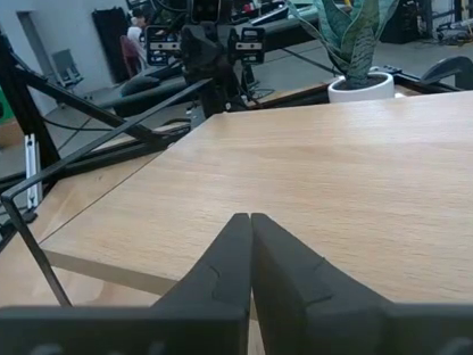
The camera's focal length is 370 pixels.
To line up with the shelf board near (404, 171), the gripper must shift right.
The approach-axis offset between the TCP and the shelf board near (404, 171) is 0.062 m.
